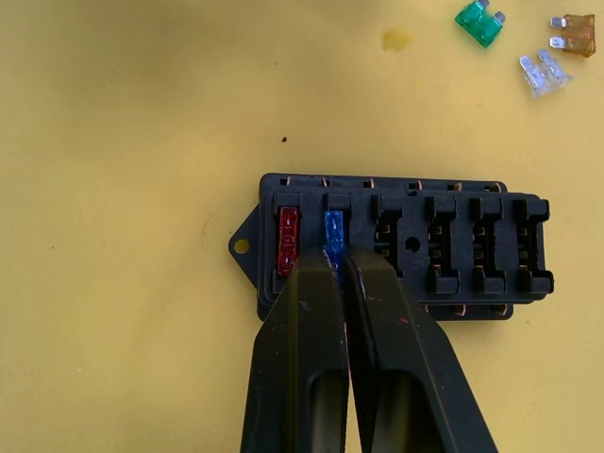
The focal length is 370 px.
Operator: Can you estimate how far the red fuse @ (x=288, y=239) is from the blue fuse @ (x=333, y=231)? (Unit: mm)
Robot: About 13 mm
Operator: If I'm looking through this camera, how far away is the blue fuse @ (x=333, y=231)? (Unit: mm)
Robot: About 107 mm
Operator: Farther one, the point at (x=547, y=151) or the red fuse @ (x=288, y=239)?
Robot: The point at (x=547, y=151)
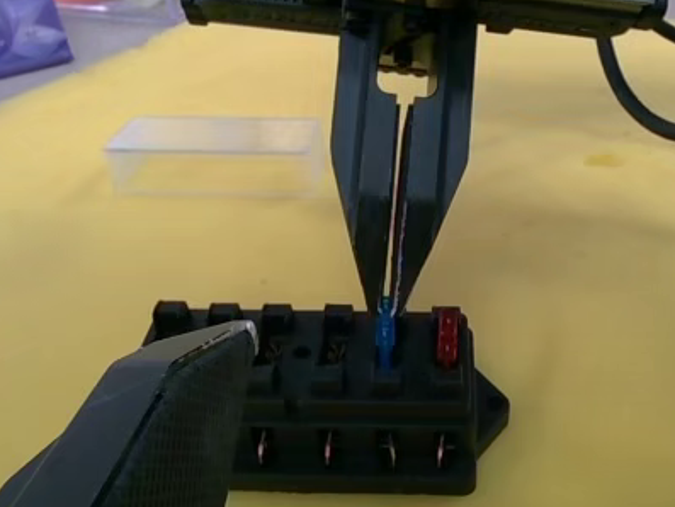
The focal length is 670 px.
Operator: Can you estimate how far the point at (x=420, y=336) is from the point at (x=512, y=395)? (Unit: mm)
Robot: About 38 mm
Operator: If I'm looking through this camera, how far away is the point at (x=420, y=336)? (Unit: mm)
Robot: About 179 mm
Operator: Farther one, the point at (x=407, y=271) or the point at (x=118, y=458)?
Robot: The point at (x=407, y=271)
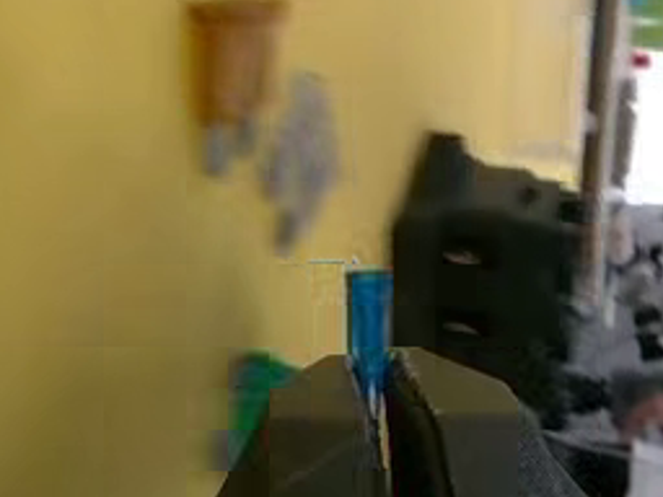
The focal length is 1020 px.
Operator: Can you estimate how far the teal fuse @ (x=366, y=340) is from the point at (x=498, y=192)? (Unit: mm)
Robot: About 121 mm
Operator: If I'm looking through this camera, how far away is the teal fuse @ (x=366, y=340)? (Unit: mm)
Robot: About 103 mm
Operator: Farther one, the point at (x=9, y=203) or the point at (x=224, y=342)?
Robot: The point at (x=224, y=342)
